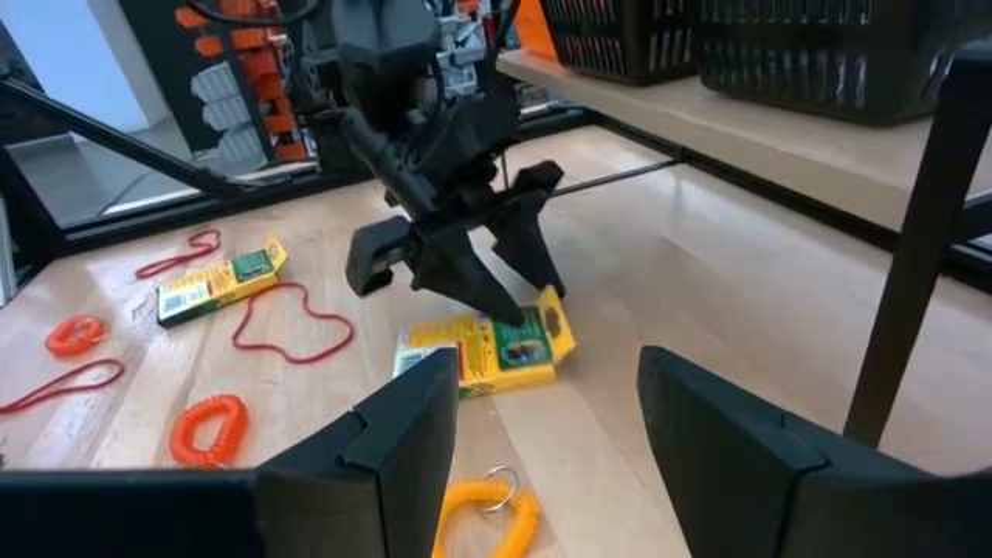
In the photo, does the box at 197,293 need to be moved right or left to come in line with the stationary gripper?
right
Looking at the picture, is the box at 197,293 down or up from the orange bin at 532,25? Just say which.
down
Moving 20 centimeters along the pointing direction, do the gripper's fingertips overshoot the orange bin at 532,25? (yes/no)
no
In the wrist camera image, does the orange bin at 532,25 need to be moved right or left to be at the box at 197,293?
left
